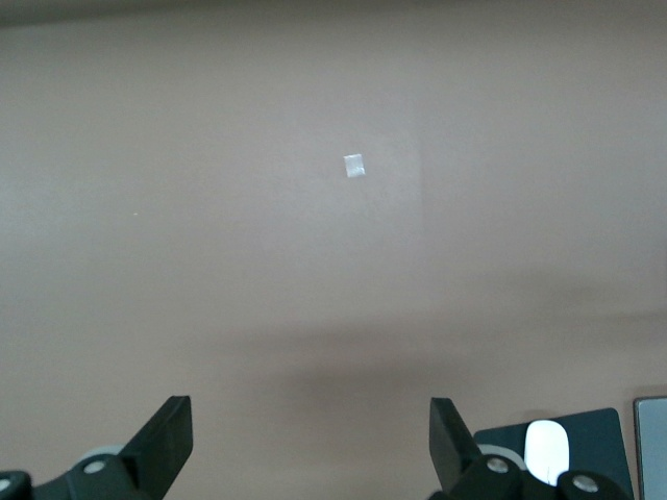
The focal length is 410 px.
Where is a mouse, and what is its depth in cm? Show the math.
Location: (547, 445)
Opposite edges: (524, 452), (568, 452)
Apparent span = 568 - 524 = 44 px
Physical span ≈ 5.9 cm
Distance from the camera = focal length · physical span / apparent span = 410 · 5.9 / 44 = 55.0 cm
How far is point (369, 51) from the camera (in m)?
0.550
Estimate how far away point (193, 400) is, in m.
0.598
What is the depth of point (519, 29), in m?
0.538
